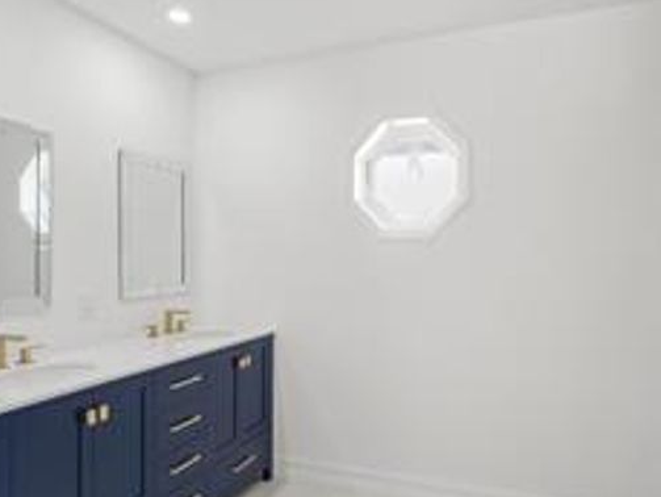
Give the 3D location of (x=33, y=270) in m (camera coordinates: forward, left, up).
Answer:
(2.42, 1.27, -0.10)

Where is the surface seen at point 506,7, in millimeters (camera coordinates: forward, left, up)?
(2493, -810, 1104)

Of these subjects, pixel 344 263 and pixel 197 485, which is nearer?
pixel 197 485

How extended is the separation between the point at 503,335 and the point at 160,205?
2.01 m

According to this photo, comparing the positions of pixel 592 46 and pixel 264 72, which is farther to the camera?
pixel 264 72

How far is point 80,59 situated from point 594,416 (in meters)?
2.94

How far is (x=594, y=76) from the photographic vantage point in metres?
2.48

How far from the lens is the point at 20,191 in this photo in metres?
2.39

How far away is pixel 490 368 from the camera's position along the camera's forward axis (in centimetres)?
264

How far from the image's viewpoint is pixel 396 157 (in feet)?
9.78

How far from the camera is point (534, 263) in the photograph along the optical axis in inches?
101

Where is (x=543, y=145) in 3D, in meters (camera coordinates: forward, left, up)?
(2.56, -1.02, 0.49)

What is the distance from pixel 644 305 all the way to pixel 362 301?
54.1 inches

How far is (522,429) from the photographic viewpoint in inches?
101

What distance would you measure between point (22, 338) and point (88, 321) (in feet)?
1.59

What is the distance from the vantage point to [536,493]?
252 cm

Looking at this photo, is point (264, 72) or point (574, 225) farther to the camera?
point (264, 72)

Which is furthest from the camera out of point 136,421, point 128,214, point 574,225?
point 128,214

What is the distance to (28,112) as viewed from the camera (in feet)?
7.99

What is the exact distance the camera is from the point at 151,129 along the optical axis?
3.13 meters

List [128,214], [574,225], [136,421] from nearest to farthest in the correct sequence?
[136,421]
[574,225]
[128,214]

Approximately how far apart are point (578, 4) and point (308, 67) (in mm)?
1426

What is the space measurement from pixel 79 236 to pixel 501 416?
222 cm
